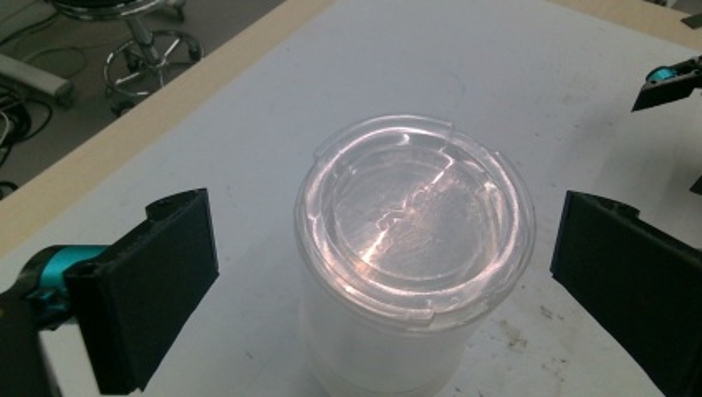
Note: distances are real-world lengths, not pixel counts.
distance from pixel (269, 248) to pixel (201, 359) - 0.084 metres
camera-to-pixel (274, 149) distance - 0.317 metres
pixel (638, 126) depth from viewpoint - 0.336 metres
straight-line distance pixel (368, 86) to pixel (638, 126) - 0.258 metres
farther one between pixel (368, 86) and pixel (201, 359) - Pixel (368, 86)
pixel (386, 37) → pixel (70, 191) length - 0.348 metres
sensor-to-pixel (269, 248) distance - 0.268 metres
closest to lens, pixel (386, 37) or pixel (70, 191) - Pixel (70, 191)
